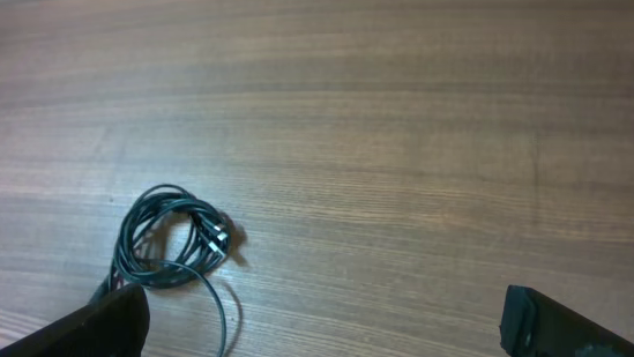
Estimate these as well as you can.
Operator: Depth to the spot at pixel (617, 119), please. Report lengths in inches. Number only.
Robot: 12.6
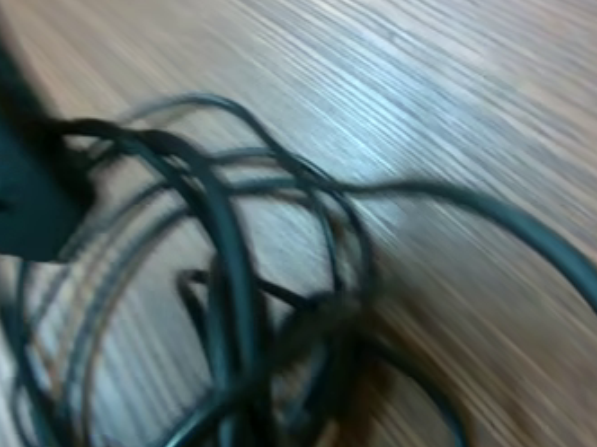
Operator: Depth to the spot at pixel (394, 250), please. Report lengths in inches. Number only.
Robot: 6.9
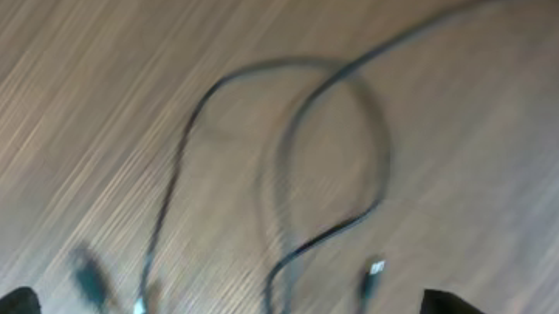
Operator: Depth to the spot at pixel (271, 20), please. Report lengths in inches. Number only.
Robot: 13.3
